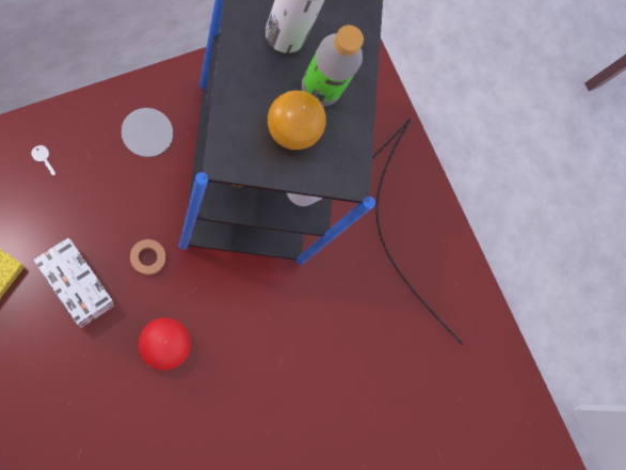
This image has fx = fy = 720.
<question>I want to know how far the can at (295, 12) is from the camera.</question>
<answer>0.81 metres</answer>
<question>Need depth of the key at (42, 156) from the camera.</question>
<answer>1.21 metres</answer>
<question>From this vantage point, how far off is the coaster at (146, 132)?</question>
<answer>1.26 metres</answer>
